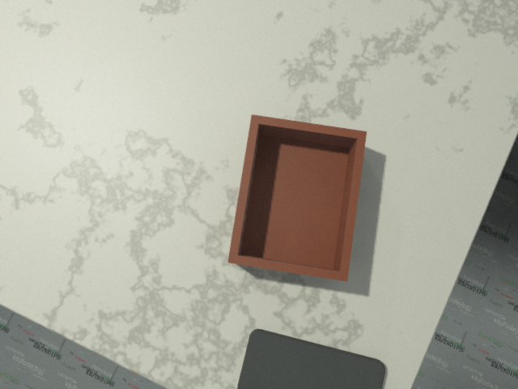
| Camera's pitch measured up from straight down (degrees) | 7 |
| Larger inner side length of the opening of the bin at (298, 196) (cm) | 13.3 |
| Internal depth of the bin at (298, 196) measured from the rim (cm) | 4.1 |
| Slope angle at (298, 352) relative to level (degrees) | 0 |
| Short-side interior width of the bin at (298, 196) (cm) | 10.0 |
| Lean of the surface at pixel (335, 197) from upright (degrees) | 90 |
